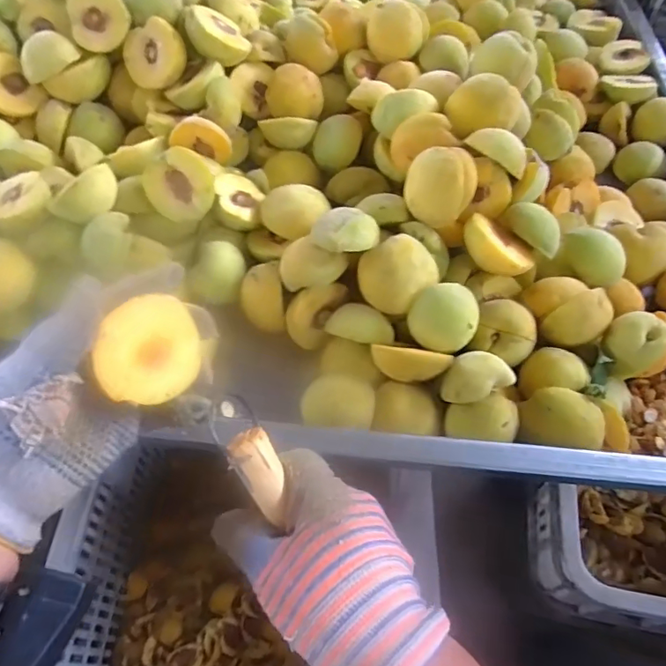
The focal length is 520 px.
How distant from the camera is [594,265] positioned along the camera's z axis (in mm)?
463

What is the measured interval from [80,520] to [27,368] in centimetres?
29.7

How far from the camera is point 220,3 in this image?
1.824ft

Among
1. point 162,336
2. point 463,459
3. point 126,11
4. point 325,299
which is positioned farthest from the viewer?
point 126,11

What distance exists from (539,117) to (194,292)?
37.5 cm

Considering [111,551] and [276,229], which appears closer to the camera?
[276,229]

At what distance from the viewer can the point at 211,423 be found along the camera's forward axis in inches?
13.04

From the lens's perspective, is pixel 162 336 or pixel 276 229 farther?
pixel 276 229

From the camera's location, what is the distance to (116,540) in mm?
567

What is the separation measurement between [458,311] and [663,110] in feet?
1.423

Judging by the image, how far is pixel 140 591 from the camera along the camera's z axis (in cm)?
60.8

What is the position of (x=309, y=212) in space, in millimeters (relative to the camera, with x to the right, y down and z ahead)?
(-21, -106, 456)

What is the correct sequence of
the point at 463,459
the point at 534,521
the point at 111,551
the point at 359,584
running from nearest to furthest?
the point at 359,584 → the point at 463,459 → the point at 111,551 → the point at 534,521

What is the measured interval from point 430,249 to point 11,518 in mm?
342

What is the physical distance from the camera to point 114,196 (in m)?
0.451

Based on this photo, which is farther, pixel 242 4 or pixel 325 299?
pixel 242 4

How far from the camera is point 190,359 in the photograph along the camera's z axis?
0.324m

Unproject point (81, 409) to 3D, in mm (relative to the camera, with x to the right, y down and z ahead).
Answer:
(-142, 43, 291)

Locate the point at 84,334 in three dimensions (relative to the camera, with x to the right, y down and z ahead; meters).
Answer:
(-0.129, 0.001, 0.268)

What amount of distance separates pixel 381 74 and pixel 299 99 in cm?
9.7

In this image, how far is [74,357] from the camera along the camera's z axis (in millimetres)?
267

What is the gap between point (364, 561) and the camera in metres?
0.244

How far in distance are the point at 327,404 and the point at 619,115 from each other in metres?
0.518
